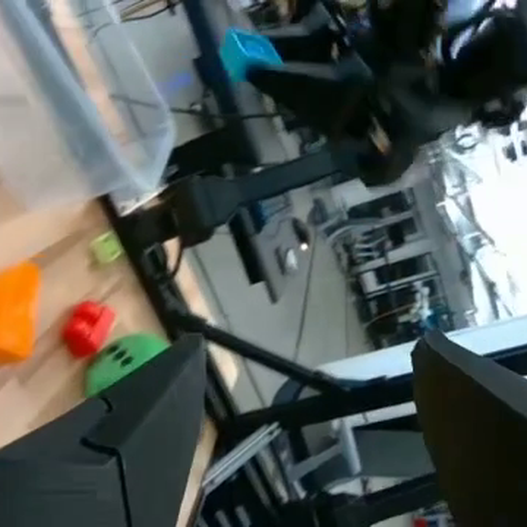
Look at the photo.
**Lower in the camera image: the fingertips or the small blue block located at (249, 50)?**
the fingertips

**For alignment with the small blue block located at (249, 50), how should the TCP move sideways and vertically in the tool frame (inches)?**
left by 1 inch; up by 3 inches

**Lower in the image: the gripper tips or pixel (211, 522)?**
pixel (211, 522)

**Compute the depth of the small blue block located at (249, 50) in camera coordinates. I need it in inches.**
13 inches

